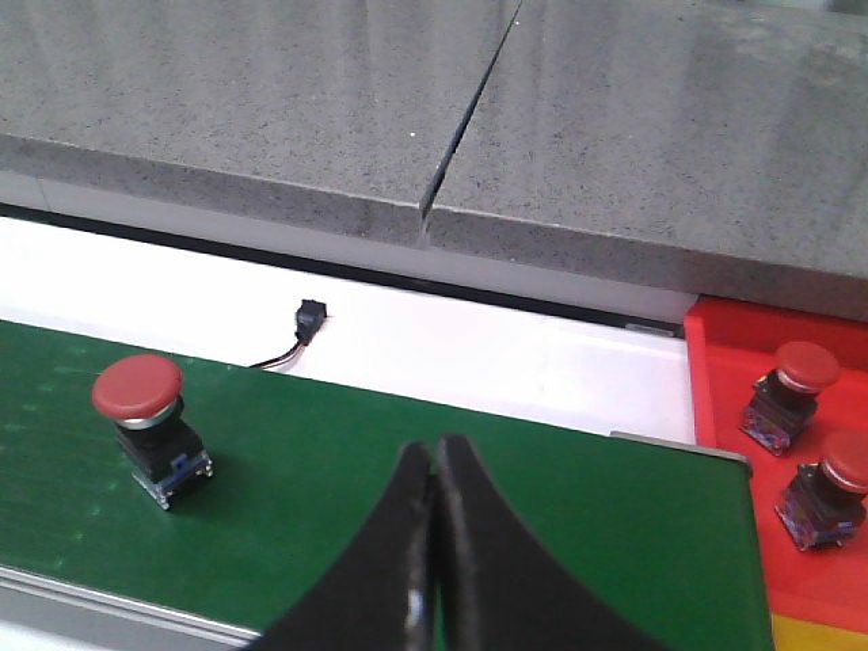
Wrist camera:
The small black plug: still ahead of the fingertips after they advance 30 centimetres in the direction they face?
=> Yes.
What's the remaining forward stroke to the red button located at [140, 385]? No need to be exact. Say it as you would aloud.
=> Seventeen centimetres.
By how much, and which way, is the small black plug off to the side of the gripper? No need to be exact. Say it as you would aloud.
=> Ten centimetres left.
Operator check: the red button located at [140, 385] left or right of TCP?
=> Left.
